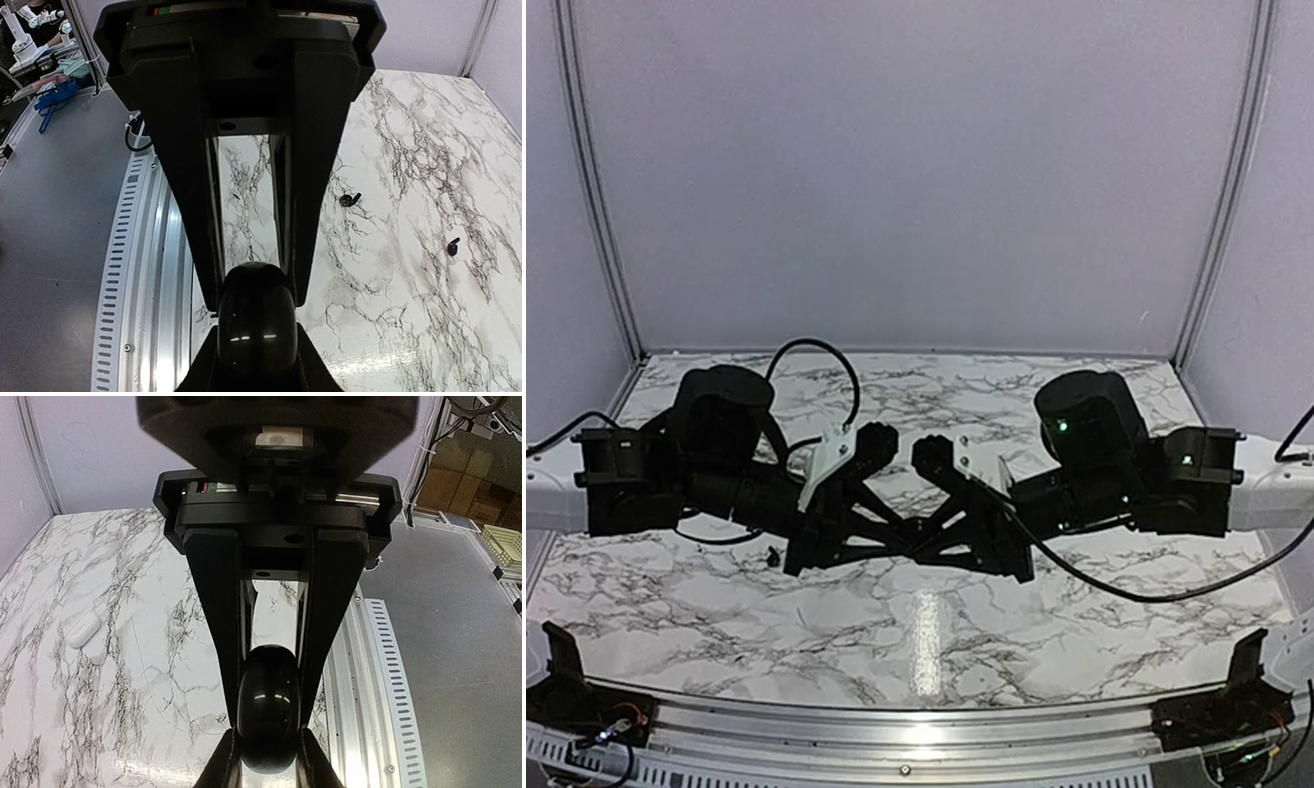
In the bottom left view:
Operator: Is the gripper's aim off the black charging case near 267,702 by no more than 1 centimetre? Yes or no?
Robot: No
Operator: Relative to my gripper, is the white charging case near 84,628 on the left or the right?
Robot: Should be left.
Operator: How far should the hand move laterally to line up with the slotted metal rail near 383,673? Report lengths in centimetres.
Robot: It's 16.6 centimetres to the right.
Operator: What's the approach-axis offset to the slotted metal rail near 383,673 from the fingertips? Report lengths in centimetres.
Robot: Close to 21.8 centimetres.
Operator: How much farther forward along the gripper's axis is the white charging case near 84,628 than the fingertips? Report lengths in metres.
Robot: The white charging case near 84,628 is 0.242 metres ahead.
